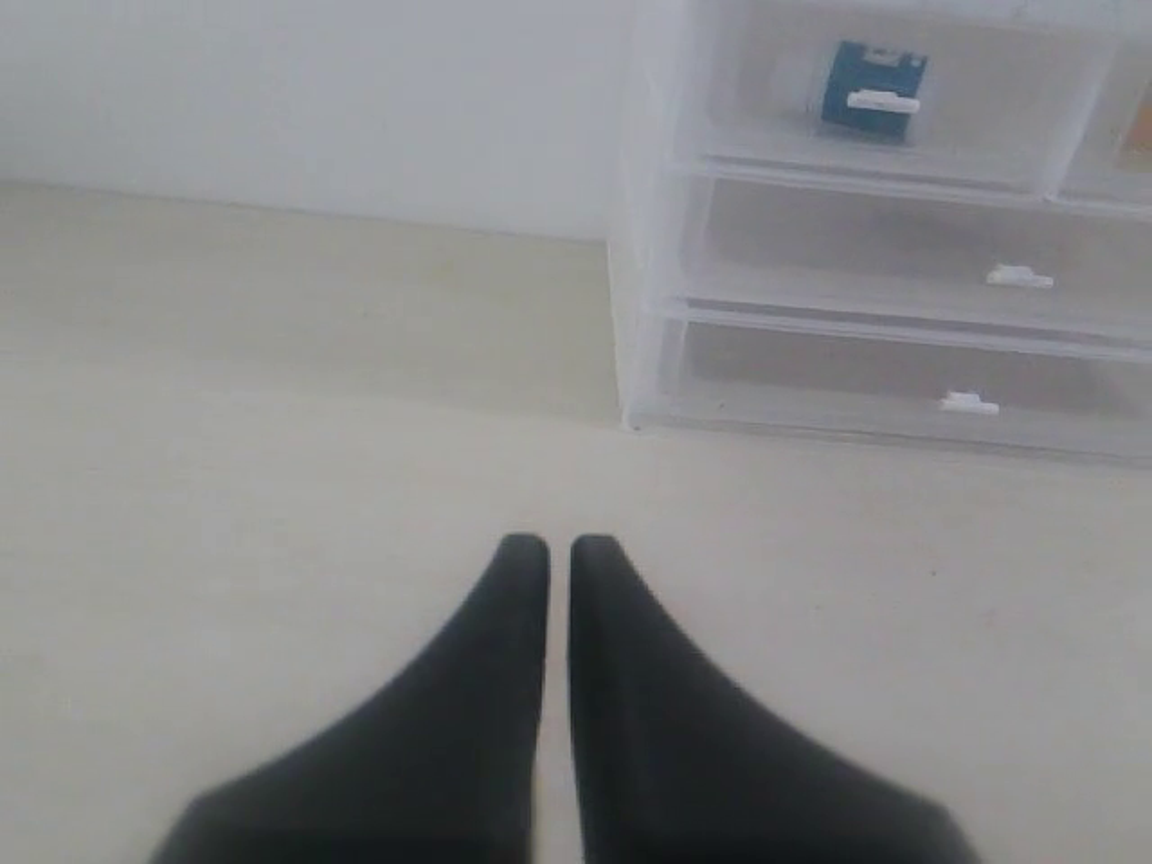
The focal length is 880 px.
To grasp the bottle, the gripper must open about 4 centimetres.
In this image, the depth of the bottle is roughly 40 centimetres.
